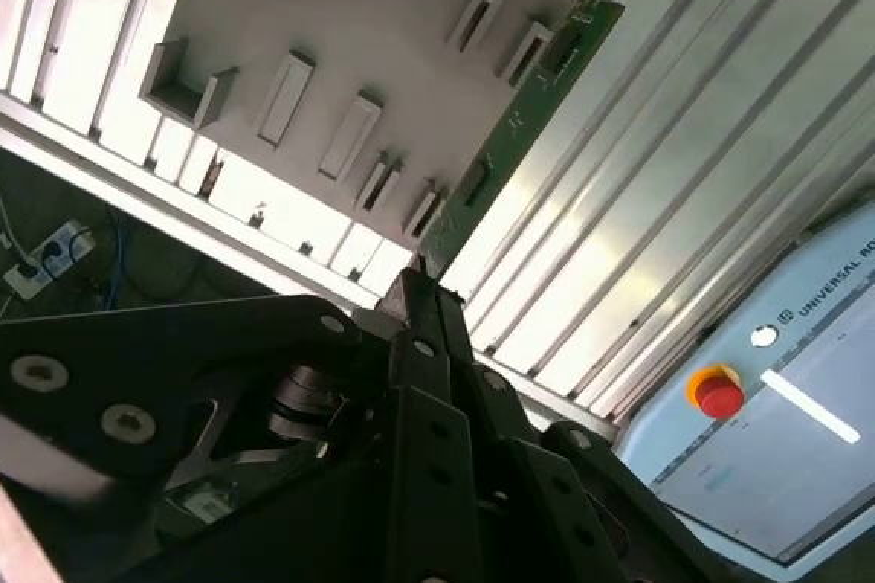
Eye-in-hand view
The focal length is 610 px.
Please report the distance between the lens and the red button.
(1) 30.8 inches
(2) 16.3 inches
2

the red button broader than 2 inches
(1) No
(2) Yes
1

